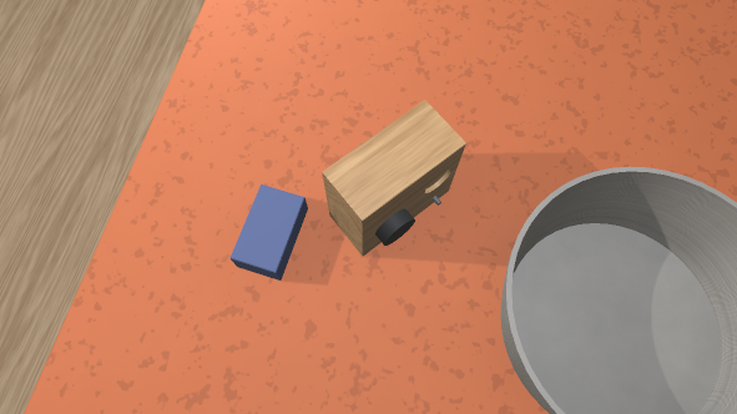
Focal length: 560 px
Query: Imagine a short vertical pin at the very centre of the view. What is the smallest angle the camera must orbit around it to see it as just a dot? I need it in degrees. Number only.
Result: 20
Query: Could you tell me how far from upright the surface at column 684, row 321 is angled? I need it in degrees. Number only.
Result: 90
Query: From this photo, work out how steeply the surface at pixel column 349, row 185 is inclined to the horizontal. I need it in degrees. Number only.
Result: 0
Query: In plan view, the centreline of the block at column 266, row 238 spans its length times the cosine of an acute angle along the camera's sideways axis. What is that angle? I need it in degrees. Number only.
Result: 72
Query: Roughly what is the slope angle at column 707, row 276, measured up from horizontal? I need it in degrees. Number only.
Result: 79
